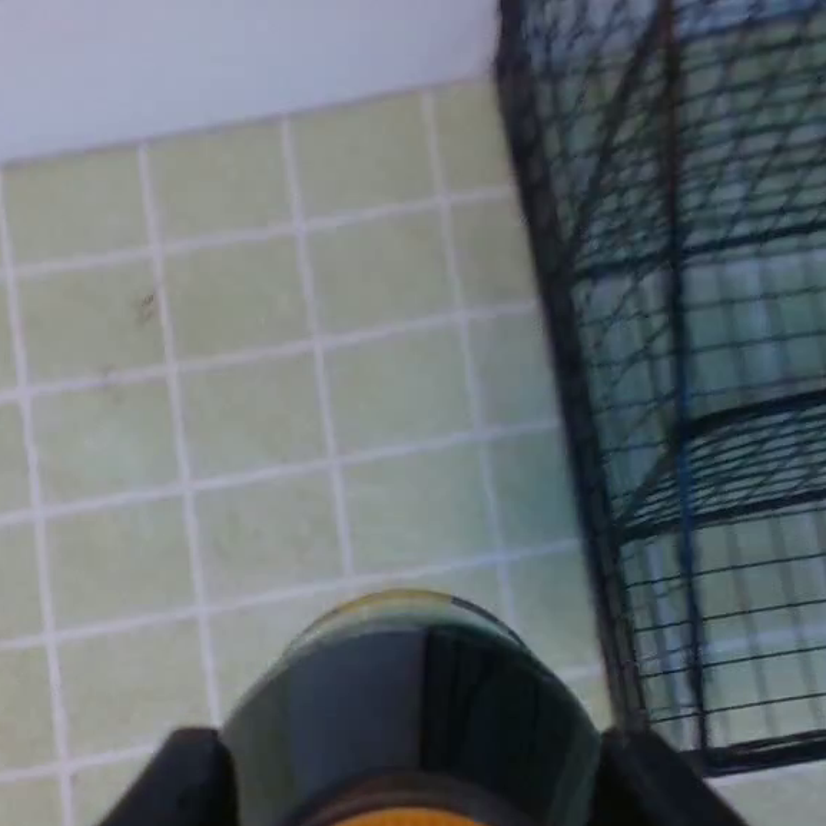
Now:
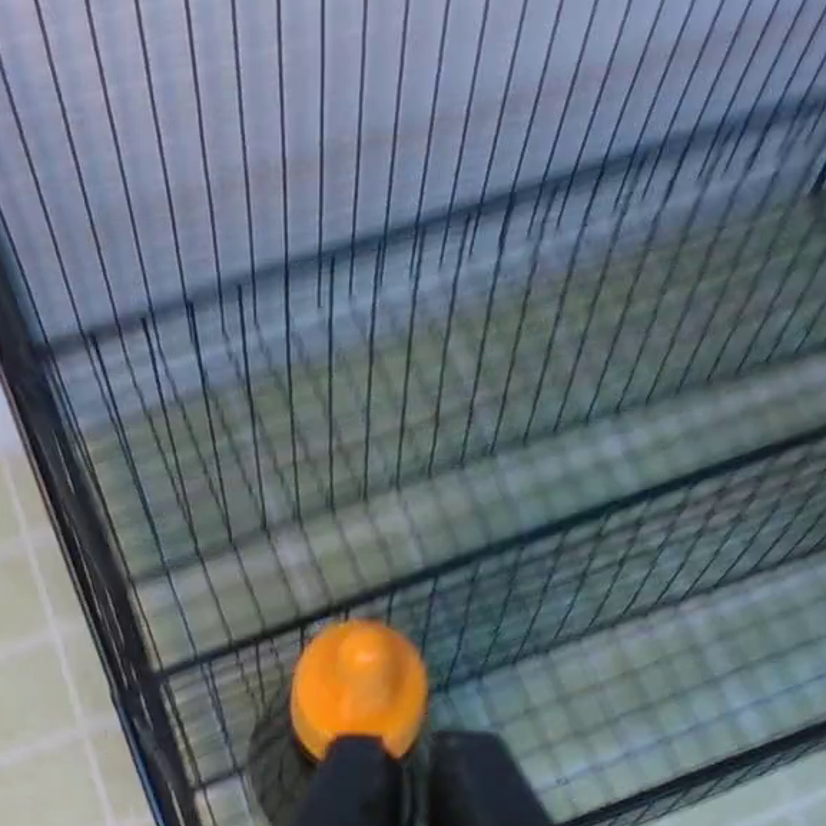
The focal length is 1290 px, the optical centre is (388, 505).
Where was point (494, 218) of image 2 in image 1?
out of view
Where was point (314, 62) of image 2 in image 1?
out of view
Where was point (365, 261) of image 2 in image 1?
out of view
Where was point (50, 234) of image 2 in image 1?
out of view
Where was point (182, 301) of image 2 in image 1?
out of view
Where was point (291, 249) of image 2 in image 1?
out of view
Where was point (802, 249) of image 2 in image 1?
out of view
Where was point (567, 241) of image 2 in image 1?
out of view
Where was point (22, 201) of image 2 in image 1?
out of view
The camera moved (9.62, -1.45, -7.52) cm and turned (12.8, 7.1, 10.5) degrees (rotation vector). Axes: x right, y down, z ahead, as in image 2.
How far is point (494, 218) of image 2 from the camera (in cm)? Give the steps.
Same point in image 1: out of view, so can't triangulate
Depth ≈ 51.6 cm
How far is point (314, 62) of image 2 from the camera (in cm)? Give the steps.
Same point in image 1: out of view, so can't triangulate
Depth ≈ 39.3 cm
